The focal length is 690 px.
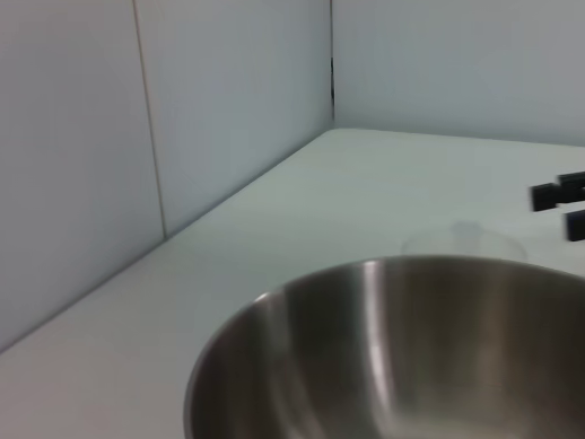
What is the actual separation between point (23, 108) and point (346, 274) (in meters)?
0.24

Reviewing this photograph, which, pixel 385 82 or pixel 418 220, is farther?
pixel 385 82

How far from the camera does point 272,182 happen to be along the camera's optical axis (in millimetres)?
714

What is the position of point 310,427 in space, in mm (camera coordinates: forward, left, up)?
(337, -8, -102)

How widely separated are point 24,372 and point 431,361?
254 mm

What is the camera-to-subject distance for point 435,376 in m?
0.36

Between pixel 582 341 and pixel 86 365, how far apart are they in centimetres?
29.2

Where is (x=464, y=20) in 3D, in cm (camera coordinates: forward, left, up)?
(77.1, -19.0, 22.0)

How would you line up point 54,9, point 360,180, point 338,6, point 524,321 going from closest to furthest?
1. point 524,321
2. point 54,9
3. point 360,180
4. point 338,6

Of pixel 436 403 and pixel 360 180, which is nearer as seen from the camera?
pixel 436 403

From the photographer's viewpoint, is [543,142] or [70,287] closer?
[70,287]

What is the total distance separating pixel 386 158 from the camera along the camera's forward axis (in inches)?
30.02

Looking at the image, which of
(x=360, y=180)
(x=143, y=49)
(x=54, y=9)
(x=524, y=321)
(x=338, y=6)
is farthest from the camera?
(x=338, y=6)

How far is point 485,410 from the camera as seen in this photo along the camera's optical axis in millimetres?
354

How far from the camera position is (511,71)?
77.2cm

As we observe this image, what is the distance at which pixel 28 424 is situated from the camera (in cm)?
39.0

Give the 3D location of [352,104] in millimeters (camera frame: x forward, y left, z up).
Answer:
(870, -76, 145)

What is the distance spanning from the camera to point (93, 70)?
0.48 m

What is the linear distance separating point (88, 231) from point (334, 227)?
214mm

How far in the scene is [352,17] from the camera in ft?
2.70

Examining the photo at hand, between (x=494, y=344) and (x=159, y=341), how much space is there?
0.719 feet

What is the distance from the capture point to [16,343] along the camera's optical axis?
464mm
